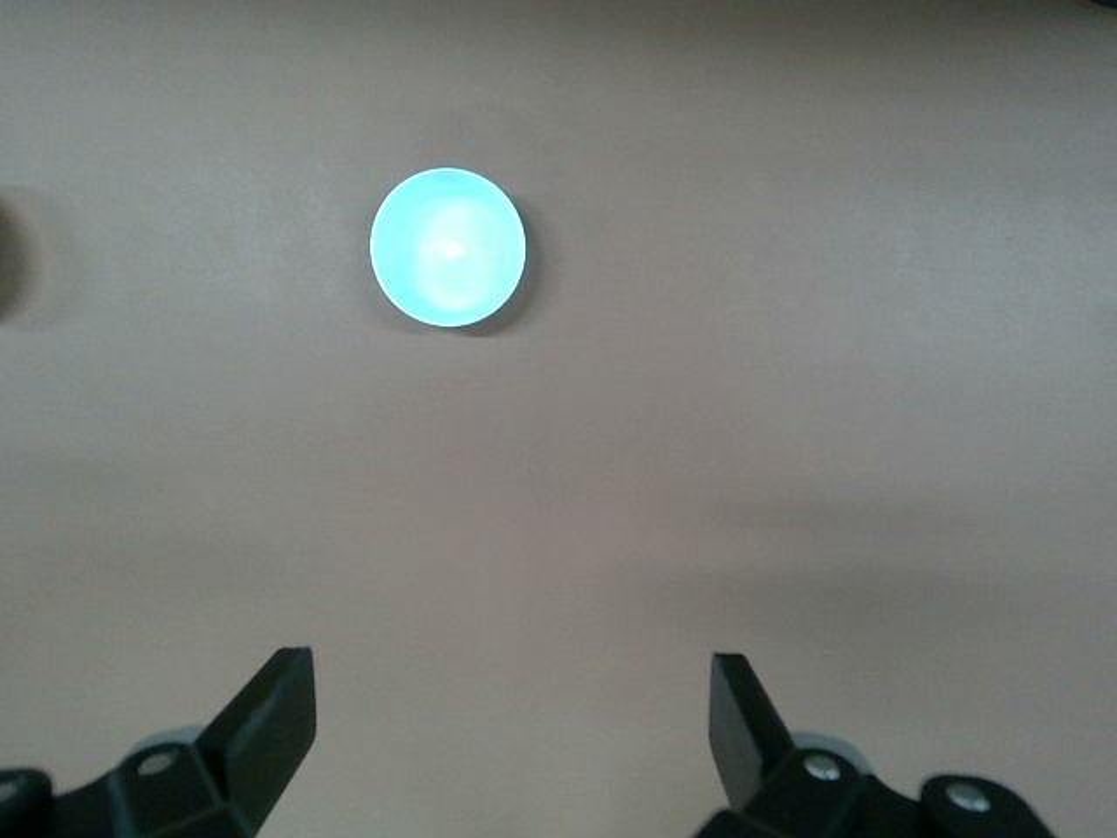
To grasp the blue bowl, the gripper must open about 12.0 centimeters.
